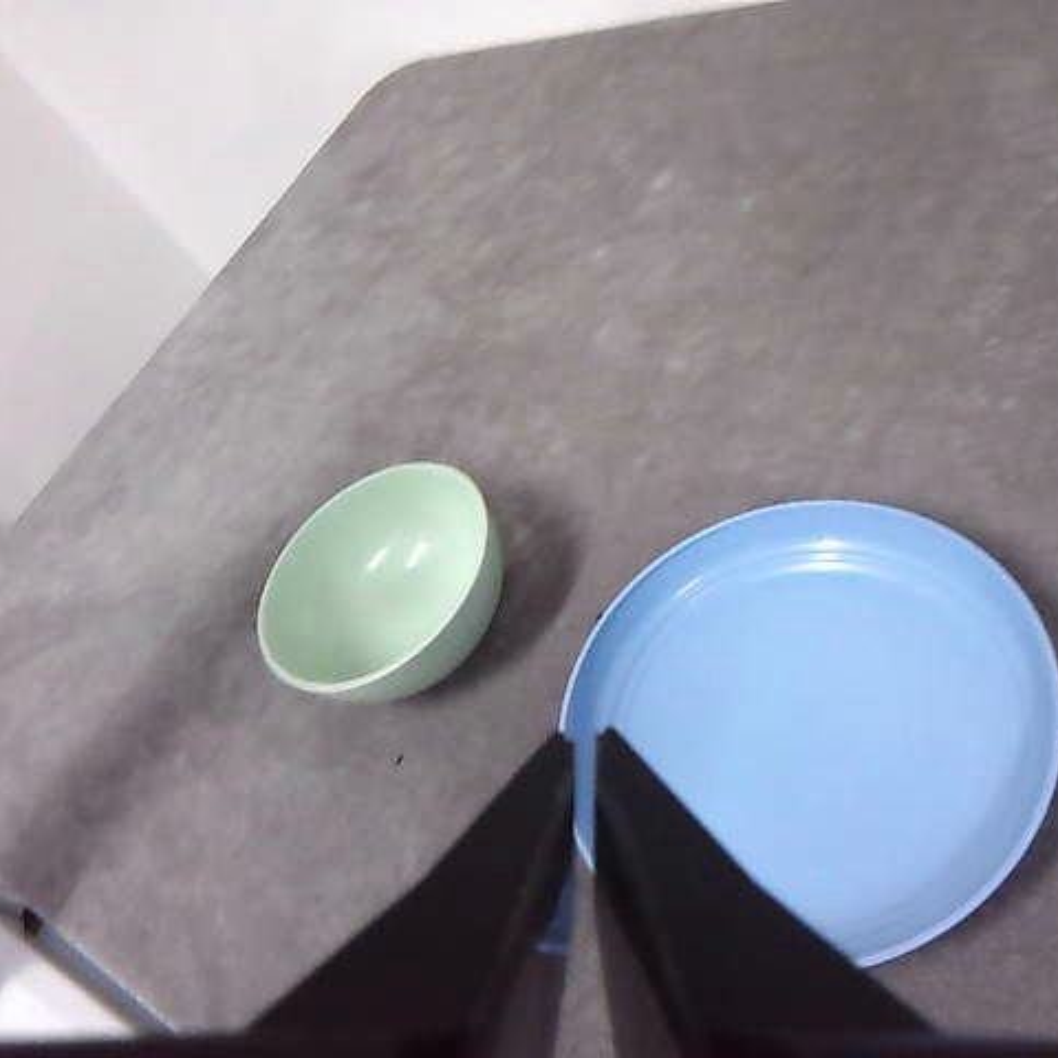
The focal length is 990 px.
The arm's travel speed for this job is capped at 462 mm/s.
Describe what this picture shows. A dark two-fingered gripper is over a grey tabletop with a light green bowl and a round blue plate on it.
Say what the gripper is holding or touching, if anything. The gripper doesn't appear to be holding anything.
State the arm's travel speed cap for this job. 462 mm/s
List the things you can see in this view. A light green bowl, a blue plate, a grey tabletop and the dark gripper fingers are in view.
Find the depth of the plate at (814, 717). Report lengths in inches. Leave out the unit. 16.1
